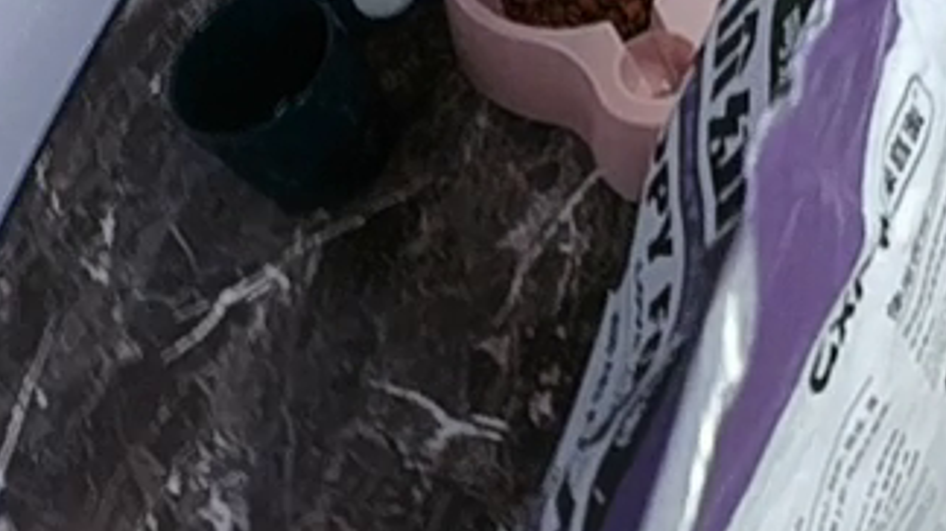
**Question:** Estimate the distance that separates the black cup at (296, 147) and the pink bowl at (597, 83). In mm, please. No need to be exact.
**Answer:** 138mm

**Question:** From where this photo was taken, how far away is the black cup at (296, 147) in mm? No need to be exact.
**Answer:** 445mm

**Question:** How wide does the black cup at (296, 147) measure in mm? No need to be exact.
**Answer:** 78mm

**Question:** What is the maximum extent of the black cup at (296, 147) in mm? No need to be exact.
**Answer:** 113mm

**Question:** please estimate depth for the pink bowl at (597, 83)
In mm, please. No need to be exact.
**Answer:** 419mm

